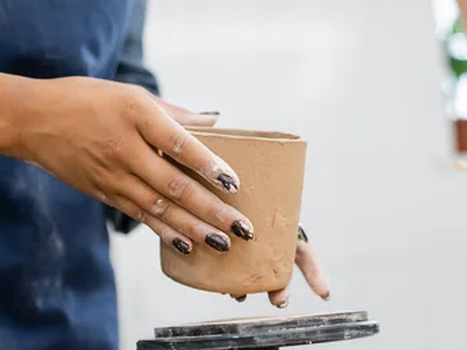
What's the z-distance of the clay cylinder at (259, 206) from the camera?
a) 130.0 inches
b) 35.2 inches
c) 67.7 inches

b

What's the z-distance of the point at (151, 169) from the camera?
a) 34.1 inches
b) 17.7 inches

a

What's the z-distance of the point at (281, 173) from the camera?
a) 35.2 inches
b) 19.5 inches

a

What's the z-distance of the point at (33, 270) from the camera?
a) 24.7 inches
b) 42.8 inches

b

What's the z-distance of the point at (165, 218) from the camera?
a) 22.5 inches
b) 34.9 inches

b

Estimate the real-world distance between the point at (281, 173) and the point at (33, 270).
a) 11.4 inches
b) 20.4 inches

a

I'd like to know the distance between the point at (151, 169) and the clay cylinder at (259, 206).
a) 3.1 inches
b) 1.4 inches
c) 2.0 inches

a

